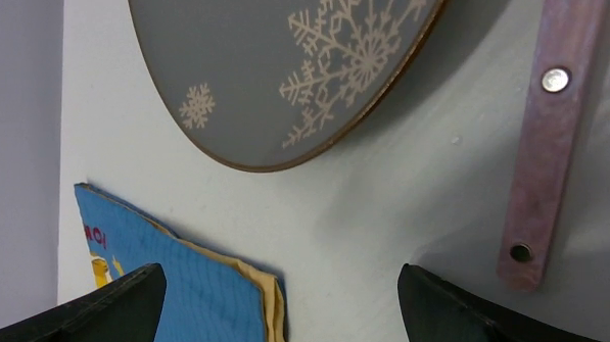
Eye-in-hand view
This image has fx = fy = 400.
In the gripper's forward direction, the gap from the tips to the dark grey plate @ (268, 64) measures 8 centimeters.
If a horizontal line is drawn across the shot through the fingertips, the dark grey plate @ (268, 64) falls above it.
